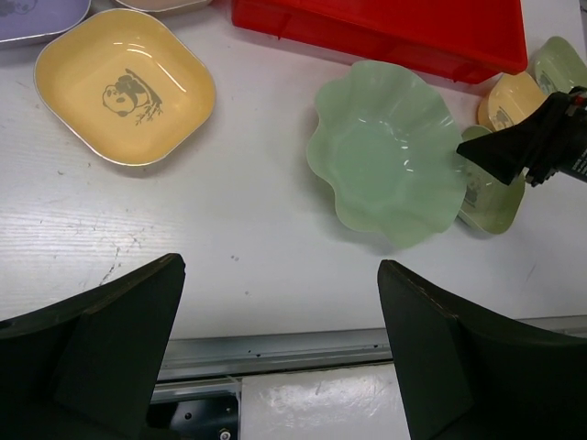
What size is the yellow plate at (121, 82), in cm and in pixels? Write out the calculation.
Actual span ≈ 14.0 cm
Edge pixels: (76, 133), (174, 35)
Span in the image = √((174 − 76)² + (133 − 35)²) = 139 px
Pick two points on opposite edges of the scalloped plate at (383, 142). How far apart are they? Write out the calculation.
Actual span ≈ 21.2 cm
Edge pixels: (345, 77), (433, 233)
Span in the image = √((433 − 345)² + (233 − 77)²) = 179 px
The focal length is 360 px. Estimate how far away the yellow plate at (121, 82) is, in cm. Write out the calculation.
Depth = focal length × actual span / span in the image = 360 × 14.0 / 139 = 36.3 cm
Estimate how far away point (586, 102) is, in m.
0.345
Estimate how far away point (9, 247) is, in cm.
31.9
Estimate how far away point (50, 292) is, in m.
0.327
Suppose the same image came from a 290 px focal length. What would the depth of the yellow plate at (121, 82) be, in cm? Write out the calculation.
Depth = focal length × actual span / span in the image = 290 × 14.0 / 139 = 29.2 cm
